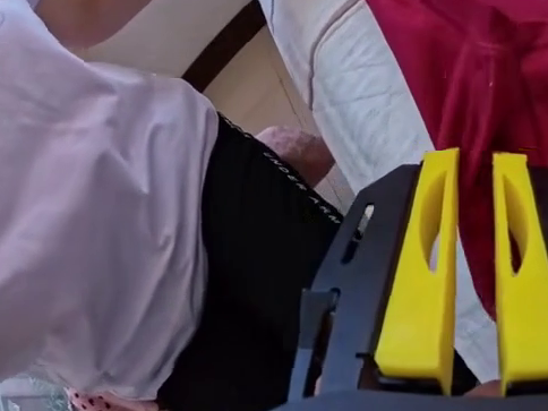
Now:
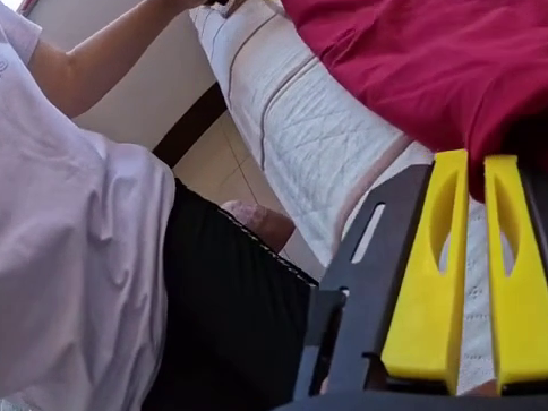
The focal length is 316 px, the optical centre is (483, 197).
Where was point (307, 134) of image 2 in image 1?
[370, 85]
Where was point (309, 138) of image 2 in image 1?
[373, 91]
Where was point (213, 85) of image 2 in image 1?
[253, 0]
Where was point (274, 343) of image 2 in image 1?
hidden
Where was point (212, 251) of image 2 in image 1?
[253, 203]
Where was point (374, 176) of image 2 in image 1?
hidden
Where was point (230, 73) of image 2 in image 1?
out of view
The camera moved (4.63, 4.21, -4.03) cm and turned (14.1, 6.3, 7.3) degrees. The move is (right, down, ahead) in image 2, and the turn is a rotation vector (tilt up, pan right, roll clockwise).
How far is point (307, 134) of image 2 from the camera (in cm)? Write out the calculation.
In image 1: (370, 85)
Lens distortion: too large to triangulate
Depth by eye ≈ 26.2 cm
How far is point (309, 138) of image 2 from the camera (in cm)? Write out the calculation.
In image 1: (373, 91)
Lens distortion: too large to triangulate
Depth by eye ≈ 26.0 cm
